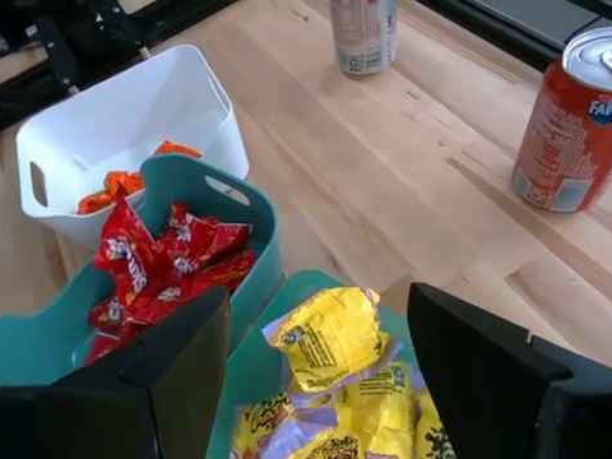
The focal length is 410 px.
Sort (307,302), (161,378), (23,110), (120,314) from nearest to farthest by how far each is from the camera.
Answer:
(161,378)
(307,302)
(120,314)
(23,110)

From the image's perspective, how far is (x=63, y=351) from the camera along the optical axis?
32.5 centimetres

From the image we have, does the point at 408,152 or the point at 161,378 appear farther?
the point at 408,152

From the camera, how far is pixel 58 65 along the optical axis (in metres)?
0.526

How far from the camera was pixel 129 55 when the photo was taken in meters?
0.547

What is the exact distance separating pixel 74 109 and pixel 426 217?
1.163 feet

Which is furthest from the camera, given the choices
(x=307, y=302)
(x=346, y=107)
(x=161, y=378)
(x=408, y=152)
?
(x=346, y=107)

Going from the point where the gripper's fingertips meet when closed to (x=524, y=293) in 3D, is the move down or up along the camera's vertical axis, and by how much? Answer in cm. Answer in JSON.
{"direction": "down", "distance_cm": 2.9}

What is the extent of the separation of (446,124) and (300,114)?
149 millimetres

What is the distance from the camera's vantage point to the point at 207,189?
1.126 ft

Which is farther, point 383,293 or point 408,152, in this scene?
point 408,152

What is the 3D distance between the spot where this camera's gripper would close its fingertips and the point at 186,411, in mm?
48

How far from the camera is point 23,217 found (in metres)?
0.437

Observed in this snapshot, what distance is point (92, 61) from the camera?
53.7 centimetres

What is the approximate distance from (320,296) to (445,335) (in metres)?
0.163

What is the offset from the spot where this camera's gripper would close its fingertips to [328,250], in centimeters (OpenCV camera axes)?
(1.3, -0.1, 24.5)

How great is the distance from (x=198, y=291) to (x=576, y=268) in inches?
10.98

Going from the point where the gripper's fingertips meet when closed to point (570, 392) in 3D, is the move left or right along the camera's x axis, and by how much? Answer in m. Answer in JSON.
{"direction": "right", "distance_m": 0.030}

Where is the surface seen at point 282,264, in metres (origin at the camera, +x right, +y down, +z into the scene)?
(-0.021, 0.030, 0.355)

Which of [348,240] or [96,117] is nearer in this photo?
[348,240]

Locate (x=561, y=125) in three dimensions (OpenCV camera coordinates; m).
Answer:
(0.161, -0.066, 0.268)

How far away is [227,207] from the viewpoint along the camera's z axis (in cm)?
34.2

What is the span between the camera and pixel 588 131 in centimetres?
25.9

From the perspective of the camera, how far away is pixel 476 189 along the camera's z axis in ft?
1.183

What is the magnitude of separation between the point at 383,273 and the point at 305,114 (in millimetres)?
201

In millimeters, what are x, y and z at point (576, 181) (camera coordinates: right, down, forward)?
(189, -33, 297)

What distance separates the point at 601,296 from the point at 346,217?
0.194m
